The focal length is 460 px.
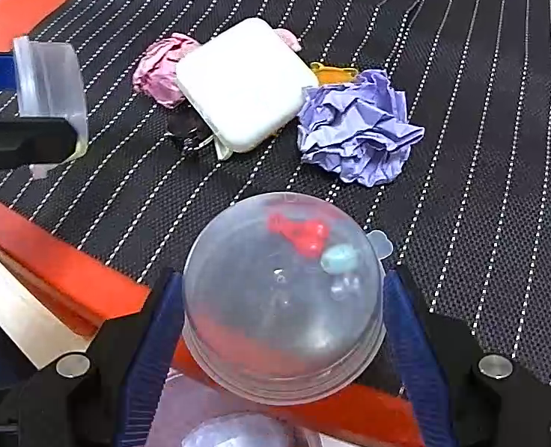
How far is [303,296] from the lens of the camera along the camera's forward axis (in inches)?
4.70

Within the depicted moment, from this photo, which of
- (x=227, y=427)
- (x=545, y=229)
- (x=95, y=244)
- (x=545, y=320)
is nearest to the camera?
(x=545, y=320)

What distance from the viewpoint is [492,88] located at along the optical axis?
24.3cm

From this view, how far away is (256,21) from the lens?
23.8cm

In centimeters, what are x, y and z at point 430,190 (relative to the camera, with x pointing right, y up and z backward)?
(7.4, 1.5, -21.3)

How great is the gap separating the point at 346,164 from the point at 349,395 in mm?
101

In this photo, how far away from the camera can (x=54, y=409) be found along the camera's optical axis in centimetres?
6.8

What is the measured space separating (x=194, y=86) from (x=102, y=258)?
3.72 inches

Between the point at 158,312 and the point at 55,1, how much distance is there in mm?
391

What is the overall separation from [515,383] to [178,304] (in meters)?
0.08

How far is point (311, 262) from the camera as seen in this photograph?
127 mm

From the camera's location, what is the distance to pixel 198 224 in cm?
21.5

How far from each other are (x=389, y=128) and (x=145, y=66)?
0.14 m

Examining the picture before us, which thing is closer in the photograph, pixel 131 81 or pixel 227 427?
pixel 131 81

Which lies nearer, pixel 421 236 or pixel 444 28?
pixel 421 236

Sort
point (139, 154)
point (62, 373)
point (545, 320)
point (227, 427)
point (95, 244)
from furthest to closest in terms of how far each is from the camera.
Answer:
1. point (227, 427)
2. point (139, 154)
3. point (95, 244)
4. point (545, 320)
5. point (62, 373)

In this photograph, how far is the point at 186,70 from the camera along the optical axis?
21.7 centimetres

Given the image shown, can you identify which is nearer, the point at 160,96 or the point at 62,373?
the point at 62,373

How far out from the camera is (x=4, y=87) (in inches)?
7.28

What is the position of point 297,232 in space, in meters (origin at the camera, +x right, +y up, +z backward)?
(0.006, -0.003, -0.134)

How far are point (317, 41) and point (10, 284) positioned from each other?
76.8 cm

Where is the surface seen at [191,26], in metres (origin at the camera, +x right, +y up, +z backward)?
(-0.061, 0.139, -0.304)

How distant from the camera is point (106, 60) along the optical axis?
0.29 meters
